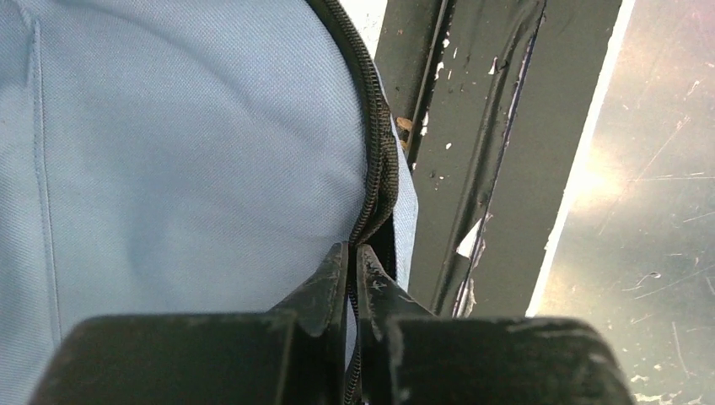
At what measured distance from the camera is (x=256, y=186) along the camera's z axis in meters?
0.163

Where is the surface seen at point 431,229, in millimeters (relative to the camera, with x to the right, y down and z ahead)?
(49, 16, 250)

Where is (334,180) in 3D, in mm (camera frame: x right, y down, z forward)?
(-10, -11, 147)

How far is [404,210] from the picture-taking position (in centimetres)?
14.8

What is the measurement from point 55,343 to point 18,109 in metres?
0.120

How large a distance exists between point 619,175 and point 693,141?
0.072m

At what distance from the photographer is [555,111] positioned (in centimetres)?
25.2

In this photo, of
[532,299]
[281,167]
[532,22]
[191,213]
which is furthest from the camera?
[532,299]

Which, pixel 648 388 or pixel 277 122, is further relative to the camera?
pixel 648 388

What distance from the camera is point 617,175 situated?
0.274 meters

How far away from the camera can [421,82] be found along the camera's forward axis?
9.14 inches

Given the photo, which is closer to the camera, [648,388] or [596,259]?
[596,259]

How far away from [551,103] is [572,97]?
0.059 feet

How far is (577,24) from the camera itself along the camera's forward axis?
24.3 cm

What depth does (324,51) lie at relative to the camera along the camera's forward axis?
0.129m

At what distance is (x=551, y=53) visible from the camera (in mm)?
243

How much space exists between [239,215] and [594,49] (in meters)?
0.259
